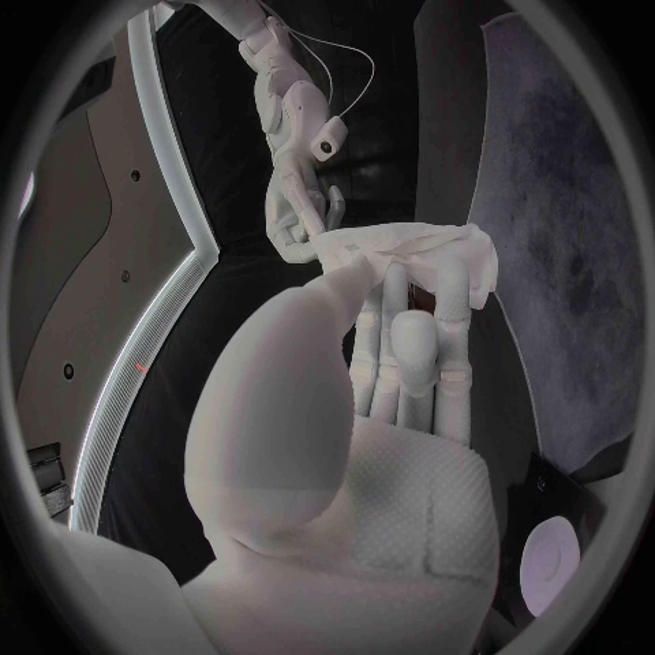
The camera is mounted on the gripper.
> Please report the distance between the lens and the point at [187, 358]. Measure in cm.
Roughly 89.4 centimeters
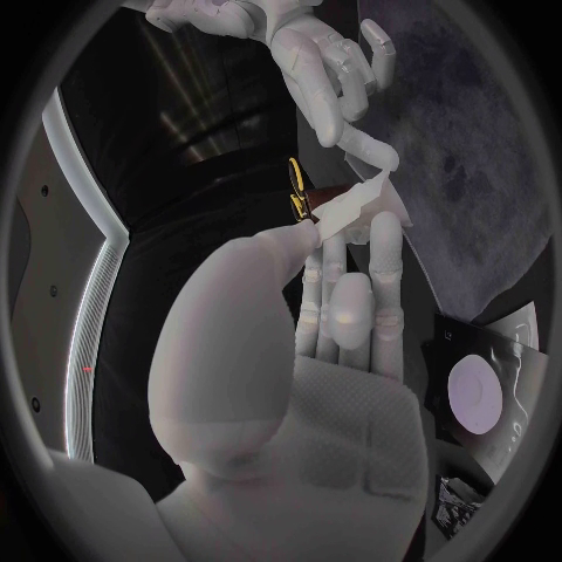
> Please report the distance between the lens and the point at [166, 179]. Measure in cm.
Roughly 88.5 centimeters
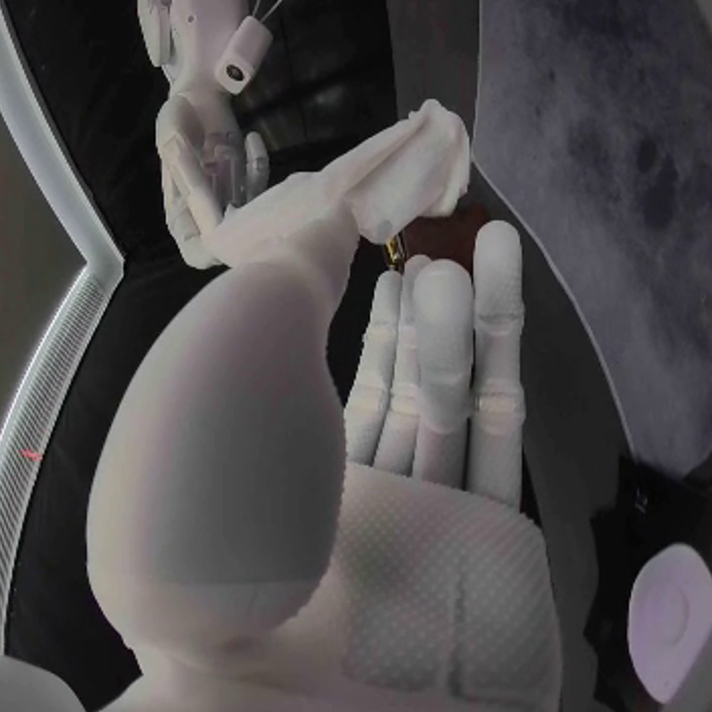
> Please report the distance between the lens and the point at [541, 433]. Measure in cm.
Roughly 24.8 centimeters
